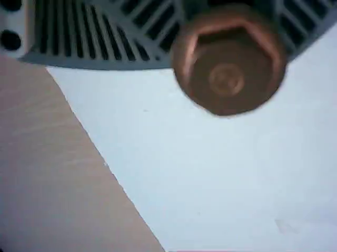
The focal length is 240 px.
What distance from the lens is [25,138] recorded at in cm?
23.5

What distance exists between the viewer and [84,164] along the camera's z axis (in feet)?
0.80

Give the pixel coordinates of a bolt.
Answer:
[227, 68]

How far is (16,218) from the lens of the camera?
196mm
